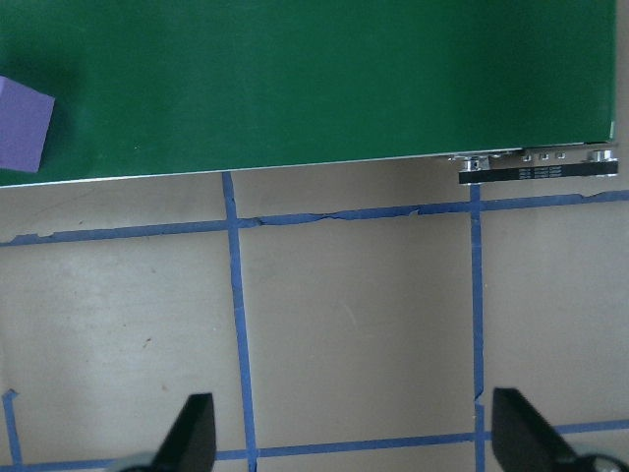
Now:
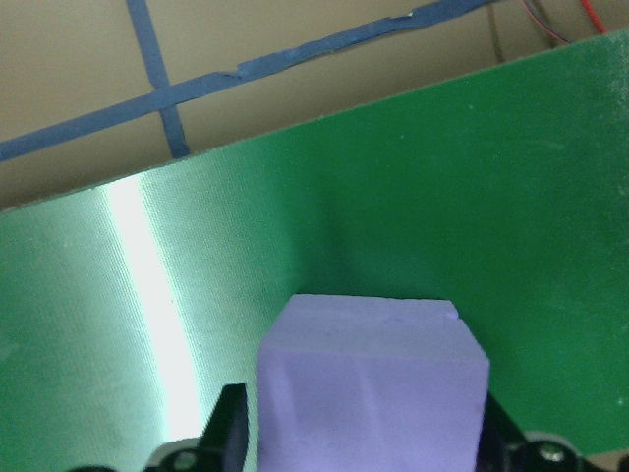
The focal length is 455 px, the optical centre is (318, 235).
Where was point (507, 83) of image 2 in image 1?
out of view
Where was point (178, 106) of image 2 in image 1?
out of view
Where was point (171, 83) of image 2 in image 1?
out of view
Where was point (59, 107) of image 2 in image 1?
out of view
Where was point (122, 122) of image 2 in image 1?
out of view
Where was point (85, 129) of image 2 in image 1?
out of view
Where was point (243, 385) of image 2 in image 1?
on the gripper
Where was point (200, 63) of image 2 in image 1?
out of view
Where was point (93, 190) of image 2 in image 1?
out of view
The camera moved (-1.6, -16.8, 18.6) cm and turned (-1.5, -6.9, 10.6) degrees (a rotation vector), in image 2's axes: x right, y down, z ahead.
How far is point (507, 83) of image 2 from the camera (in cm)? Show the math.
Match in image 1: out of view, so can't triangulate
Estimated depth ~ 15.4 cm
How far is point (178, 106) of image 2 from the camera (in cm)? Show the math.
Match in image 1: out of view, so can't triangulate
Estimated depth ~ 23.6 cm
